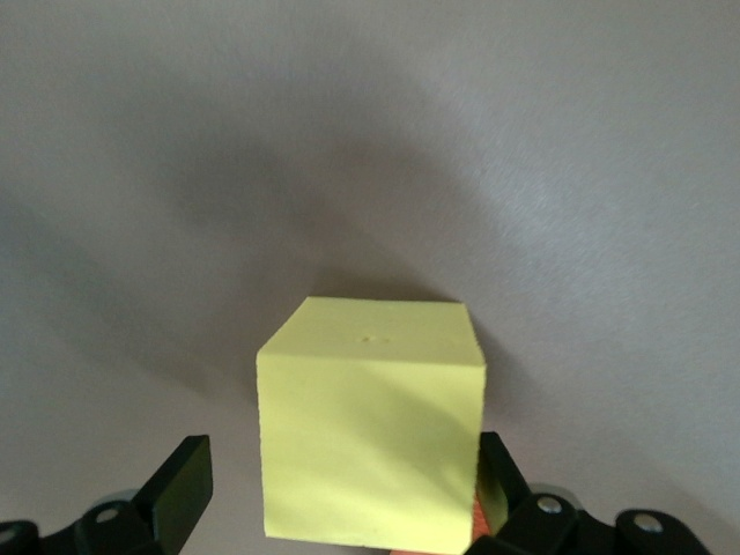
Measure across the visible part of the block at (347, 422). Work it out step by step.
Real span ≈ 6.3 cm
Endpoints: (259, 417), (478, 430)
Span in the image = √((478 − 259)² + (430 − 417)²) = 219 px
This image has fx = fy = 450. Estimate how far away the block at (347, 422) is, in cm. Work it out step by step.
Distance from the camera = focal length × real span / span in the image = 450 × 6.3 / 219 = 12.9 cm
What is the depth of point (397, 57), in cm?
15.5
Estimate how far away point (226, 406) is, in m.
0.19
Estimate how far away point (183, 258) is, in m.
0.18
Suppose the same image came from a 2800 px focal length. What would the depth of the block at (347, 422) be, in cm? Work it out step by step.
Distance from the camera = focal length × real span / span in the image = 2800 × 6.3 / 219 = 80.5 cm
